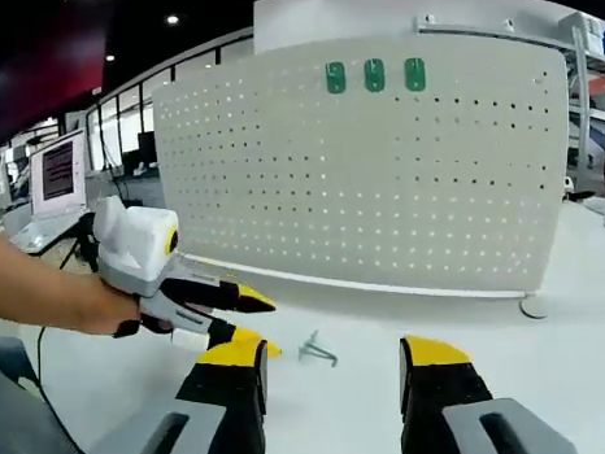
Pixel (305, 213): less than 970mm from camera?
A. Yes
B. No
A
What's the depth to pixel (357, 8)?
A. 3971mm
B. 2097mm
B
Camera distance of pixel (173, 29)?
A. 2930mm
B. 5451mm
A
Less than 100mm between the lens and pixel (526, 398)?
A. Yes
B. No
B
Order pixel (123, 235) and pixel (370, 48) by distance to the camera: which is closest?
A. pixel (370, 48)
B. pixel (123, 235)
B
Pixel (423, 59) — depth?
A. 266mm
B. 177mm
A
